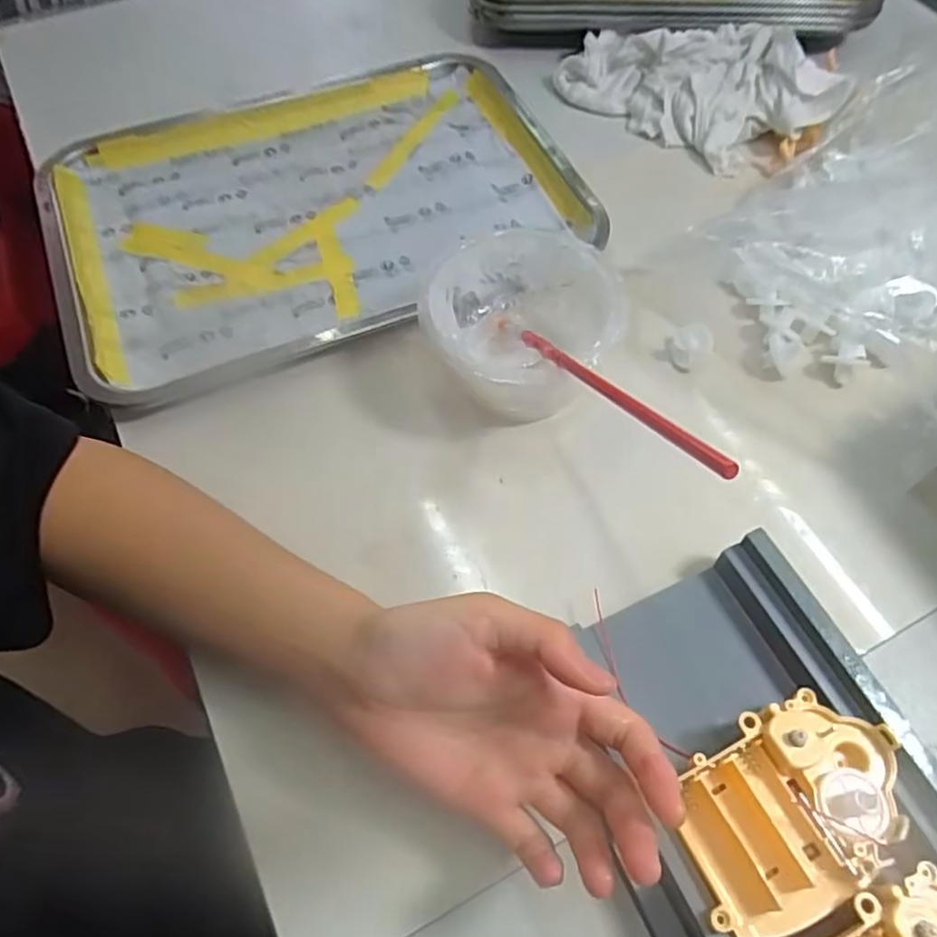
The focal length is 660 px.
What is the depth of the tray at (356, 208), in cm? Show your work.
Edge pixels: (62, 337), (569, 161)
True size ≈ 38.3 cm
Size in the image = sqrt((569 - 62)^2 + (337 - 161)^2) = 537 px
Depth = focal length * true size / size in the image = 660 * 38.3 / 537 = 47.1 cm
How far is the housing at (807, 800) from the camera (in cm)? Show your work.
Edge pixels: (798, 690), (796, 935)
True size ≈ 10.1 cm
Size in the image = sqrt((798 - 796)^2 + (935 - 690)^2) = 245 px
Depth = focal length * true size / size in the image = 660 * 10.1 / 245 = 27.2 cm
